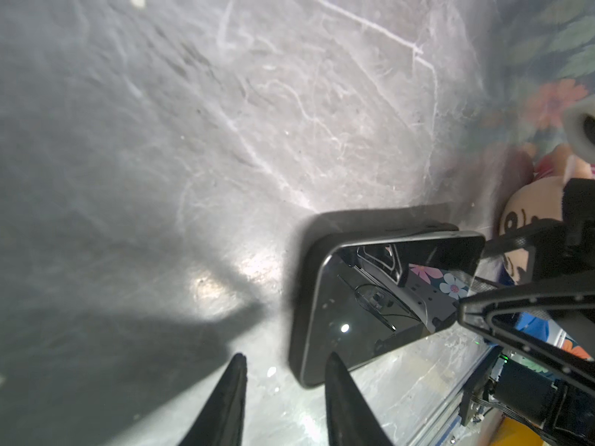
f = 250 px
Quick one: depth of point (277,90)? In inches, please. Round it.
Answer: around 3 in
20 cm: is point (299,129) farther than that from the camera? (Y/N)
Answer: N
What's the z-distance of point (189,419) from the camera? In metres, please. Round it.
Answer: around 0.10 m
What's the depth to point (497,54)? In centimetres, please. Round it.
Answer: around 19 cm
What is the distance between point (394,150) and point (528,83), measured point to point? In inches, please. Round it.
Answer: around 8 in
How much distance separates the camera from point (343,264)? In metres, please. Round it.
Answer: around 0.11 m
